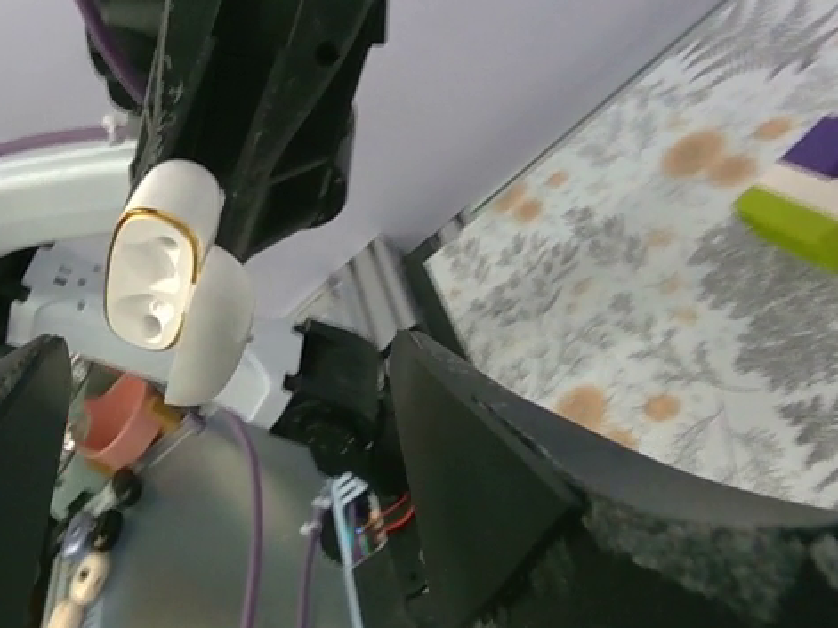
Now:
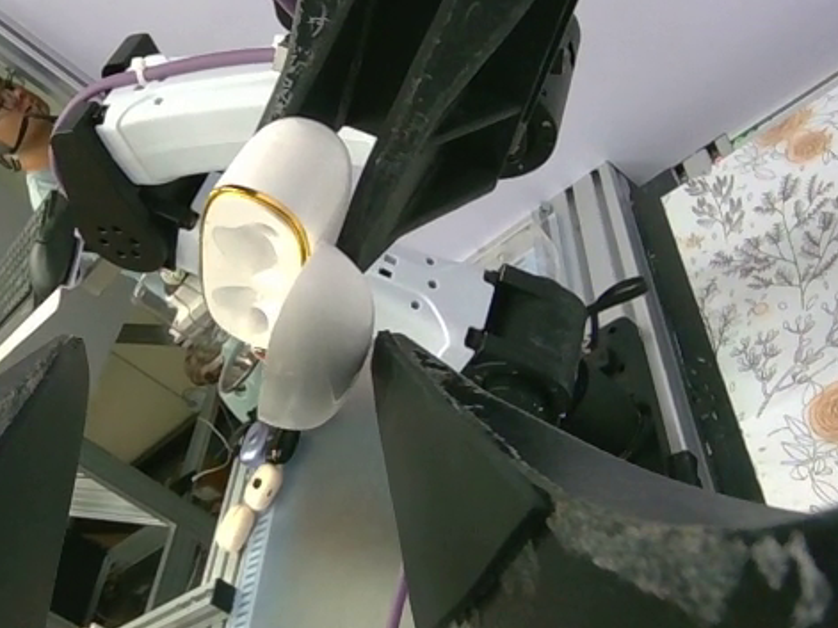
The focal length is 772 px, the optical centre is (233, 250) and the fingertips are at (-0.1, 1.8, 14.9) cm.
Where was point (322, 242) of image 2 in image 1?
[213, 248]
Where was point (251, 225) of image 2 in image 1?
[152, 240]
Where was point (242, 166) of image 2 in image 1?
[144, 192]
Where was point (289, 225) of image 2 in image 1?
[186, 234]
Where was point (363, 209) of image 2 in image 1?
[228, 230]
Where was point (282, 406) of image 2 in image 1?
[195, 383]
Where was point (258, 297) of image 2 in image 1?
[154, 304]
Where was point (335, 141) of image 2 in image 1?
[208, 175]
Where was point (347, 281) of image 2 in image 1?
[238, 275]
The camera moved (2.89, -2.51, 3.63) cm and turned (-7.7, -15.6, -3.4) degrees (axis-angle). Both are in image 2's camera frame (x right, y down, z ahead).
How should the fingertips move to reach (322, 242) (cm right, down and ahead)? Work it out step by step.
Same point in image 1: (213, 248)
Lens distortion: small
Without the rotation = (213, 248) rotated by (7.7, 15.6, 3.4) degrees = (432, 147)
Disparity in x = 432 - 322 = 110 px
Pixels from centre = 432 - 233 = 199 px
Depth = (focal length * move right - pixels from centre * move ahead) / disparity = (772 * 2.89 - 199 * 3.63) / 110 = (2231.08 - 722.37) / 110 = 1508.71 / 110 = 13.7 cm
Right of the camera = (x - centre x) * depth / focal length = (322 - 233) * 13.7 / 772 = 1.6 cm
Down from the camera = (y - centre y) * depth / focal length = (242 - 250) * 13.7 / 772 = -0.1 cm
From the fingertips = (right, down, depth) - fingertips = (1.6, -0.1, 13.7) - (-0.1, 1.8, 14.9) = (1.7, -1.9, -1.2) cm
Between the fingers? no
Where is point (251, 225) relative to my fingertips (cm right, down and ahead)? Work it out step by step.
Same point in image 1: (152, 240)
Lens distortion: small
Without the rotation = (152, 240) rotated by (7.7, 15.6, 3.4) degrees = (368, 136)
Disparity in x = 368 - 251 = 117 px
Pixels from centre = 368 - 233 = 135 px
Depth = (focal length * move right - pixels from centre * move ahead) / disparity = (772 * 2.89 - 135 * 3.63) / 117 = (2231.08 - 490.05) / 117 = 1741.03 / 117 = 14.9 cm
Right of the camera = (x - centre x) * depth / focal length = (251 - 233) * 14.9 / 772 = 0.3 cm
Down from the camera = (y - centre y) * depth / focal length = (225 - 250) * 14.9 / 772 = -0.5 cm
From the fingertips = (right, down, depth) - fingertips = (0.3, -0.5, 14.9) - (-0.1, 1.8, 14.9) = (0.4, -2.3, 0.0) cm
Between the fingers? no
